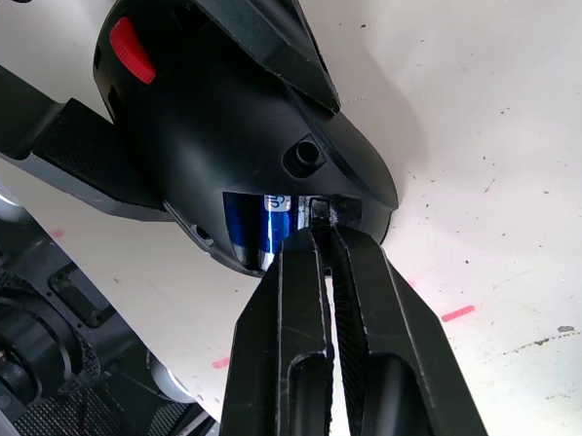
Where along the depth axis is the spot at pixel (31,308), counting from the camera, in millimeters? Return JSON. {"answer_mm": 292}
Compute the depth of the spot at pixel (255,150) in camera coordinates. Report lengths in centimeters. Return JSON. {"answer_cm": 9.4}
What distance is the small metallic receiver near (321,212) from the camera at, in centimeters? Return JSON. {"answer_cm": 10.8}
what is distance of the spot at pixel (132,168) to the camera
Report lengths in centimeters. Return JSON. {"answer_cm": 11.2}
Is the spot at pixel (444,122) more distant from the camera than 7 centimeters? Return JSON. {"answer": true}
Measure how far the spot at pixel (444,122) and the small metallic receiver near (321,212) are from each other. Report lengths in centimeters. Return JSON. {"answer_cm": 4.3}
